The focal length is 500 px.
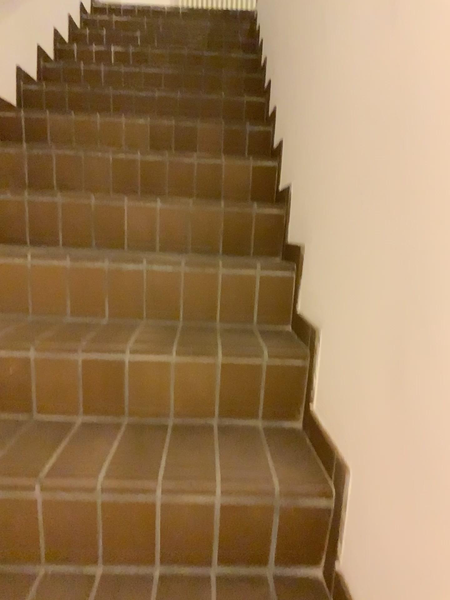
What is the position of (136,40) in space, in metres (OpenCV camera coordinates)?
(-0.54, -1.54, 3.05)

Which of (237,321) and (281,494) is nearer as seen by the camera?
(281,494)

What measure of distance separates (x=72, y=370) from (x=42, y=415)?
120 millimetres

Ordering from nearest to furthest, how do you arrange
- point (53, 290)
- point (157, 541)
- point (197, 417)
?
point (157, 541), point (197, 417), point (53, 290)

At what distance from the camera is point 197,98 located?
7.83 feet

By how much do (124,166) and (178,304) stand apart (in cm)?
77

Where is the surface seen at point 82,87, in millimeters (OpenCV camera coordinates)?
(-692, -1006, 2439)

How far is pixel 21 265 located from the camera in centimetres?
140

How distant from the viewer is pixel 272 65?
232 cm

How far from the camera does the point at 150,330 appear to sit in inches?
48.7

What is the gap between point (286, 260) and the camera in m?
1.44

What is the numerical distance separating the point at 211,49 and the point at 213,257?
200 centimetres

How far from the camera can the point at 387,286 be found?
2.39ft

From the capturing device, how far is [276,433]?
3.65 ft

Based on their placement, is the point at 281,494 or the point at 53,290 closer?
the point at 281,494

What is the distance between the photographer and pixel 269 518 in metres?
0.91

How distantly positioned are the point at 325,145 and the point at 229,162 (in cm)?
85

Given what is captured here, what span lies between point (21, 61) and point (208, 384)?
81.0 inches

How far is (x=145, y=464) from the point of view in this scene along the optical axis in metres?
0.98

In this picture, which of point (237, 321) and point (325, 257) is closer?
point (325, 257)

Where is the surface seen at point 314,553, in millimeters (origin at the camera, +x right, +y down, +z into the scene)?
(169, 489, 943)

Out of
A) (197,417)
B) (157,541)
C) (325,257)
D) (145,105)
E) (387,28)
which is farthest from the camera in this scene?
(145,105)

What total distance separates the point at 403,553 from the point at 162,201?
4.34ft
